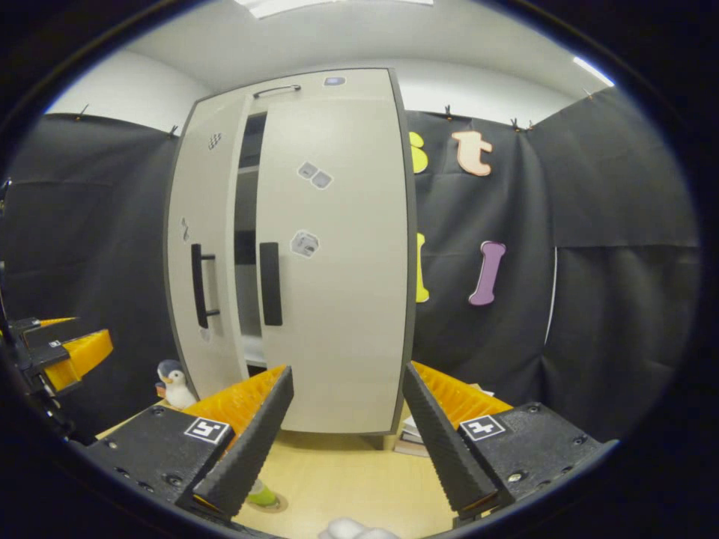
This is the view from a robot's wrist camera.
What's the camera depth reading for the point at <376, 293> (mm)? around 363 millimeters
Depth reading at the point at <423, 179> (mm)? around 906 millimeters
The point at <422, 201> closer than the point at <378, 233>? nope
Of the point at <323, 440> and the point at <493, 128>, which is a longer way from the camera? the point at <493, 128>
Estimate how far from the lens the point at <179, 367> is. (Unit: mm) around 492 millimeters
